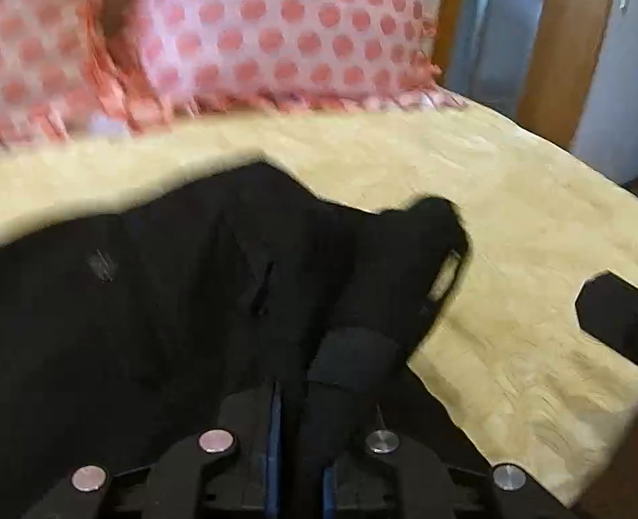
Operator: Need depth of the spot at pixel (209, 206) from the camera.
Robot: 201 mm
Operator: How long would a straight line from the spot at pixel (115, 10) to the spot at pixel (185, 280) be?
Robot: 439 mm
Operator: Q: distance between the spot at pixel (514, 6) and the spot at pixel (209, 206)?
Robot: 1597 mm
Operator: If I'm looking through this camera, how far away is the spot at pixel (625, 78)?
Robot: 1308 mm
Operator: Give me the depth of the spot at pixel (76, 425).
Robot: 119 mm
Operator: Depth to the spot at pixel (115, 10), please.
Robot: 398 mm
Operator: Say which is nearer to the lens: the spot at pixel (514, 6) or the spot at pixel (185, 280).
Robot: the spot at pixel (185, 280)
